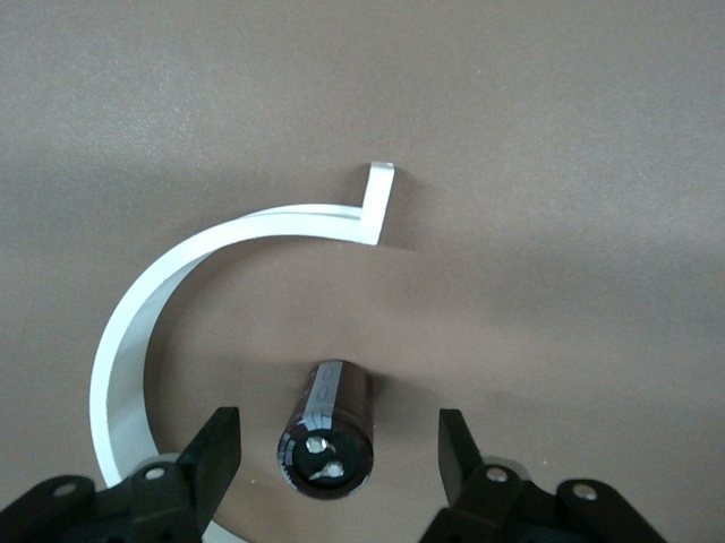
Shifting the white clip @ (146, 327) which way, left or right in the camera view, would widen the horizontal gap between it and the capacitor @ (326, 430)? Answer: left
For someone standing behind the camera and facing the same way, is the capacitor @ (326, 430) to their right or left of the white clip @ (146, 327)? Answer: right
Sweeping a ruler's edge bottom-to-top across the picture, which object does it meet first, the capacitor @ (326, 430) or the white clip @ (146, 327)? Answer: the capacitor
